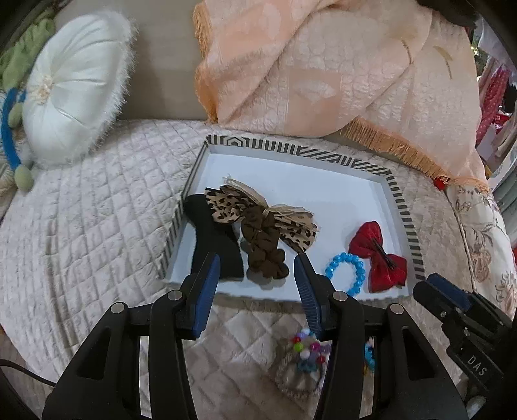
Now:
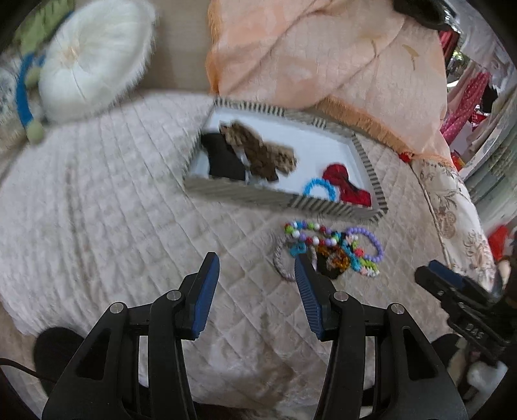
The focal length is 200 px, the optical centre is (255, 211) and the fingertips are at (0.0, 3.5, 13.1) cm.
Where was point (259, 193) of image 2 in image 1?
[261, 301]
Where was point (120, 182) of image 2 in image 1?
[97, 263]
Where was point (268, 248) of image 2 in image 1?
[269, 365]
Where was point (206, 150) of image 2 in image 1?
[193, 222]
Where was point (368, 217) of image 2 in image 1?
[401, 298]
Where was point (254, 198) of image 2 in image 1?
[254, 301]
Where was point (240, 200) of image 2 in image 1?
[236, 301]
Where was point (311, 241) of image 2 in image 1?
[322, 361]
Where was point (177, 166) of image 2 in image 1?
[157, 245]
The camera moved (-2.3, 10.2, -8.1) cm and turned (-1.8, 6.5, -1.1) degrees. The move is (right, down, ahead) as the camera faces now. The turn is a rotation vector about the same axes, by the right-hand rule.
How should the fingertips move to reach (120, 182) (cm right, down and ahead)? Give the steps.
In image 1: (97, 263)
Lens distortion: too large to triangulate
Depth by eye ≈ 24.9 cm
Right of the camera ≈ -20.5 cm
Down from the camera ≈ -4.5 cm
From the fingertips = (right, down, depth) − fingertips = (-20.5, -4.5, 24.9) − (0.0, 3.5, 13.1) = (-20.5, -8.0, 11.8) cm
Between the fingers? no
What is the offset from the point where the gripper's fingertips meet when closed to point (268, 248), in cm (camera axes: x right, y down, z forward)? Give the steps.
In image 1: (269, 365)
Lens distortion: too large to triangulate
Depth by eye ≈ 24.4 cm
Right of the camera = (x − centre x) × depth / focal length = (268 − 255) × 24.4 / 200 = 1.6 cm
Down from the camera = (y − centre y) × depth / focal length = (248 − 211) × 24.4 / 200 = 4.5 cm
From the fingertips = (right, down, depth) − fingertips = (1.6, 4.5, 24.4) − (0.0, 3.5, 13.1) = (1.6, 1.0, 11.3) cm
Between the fingers? no
